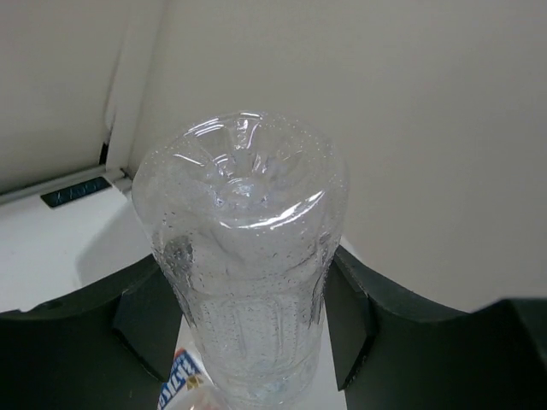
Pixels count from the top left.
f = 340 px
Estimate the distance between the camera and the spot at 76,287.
443 mm
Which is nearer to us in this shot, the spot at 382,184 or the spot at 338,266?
the spot at 338,266
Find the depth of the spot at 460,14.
312 mm
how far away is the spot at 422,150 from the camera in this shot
379 mm
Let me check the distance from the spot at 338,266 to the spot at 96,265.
456 mm
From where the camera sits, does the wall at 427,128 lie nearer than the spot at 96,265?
yes
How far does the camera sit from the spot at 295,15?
392 mm
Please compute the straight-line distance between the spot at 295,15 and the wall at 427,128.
202 mm
